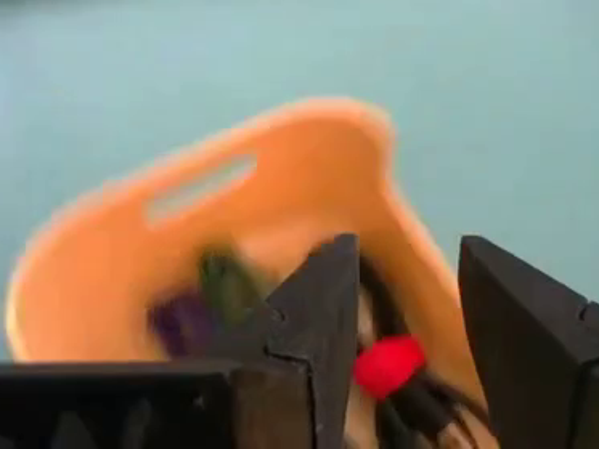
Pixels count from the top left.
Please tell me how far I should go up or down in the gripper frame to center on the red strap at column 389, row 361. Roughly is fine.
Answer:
down: 10 centimetres
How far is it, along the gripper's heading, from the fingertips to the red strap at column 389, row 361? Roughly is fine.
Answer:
around 8 centimetres
